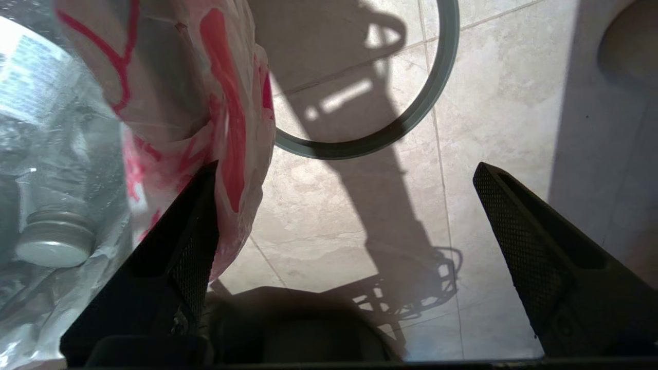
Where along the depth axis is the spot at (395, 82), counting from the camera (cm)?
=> 39.8 centimetres
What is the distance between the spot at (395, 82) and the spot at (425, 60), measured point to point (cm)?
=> 4.2 centimetres
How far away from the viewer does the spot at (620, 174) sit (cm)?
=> 54.0 centimetres
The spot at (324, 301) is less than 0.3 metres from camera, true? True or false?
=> false
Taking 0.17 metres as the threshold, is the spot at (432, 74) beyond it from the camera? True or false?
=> true
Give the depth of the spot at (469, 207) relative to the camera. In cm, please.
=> 54.2 centimetres
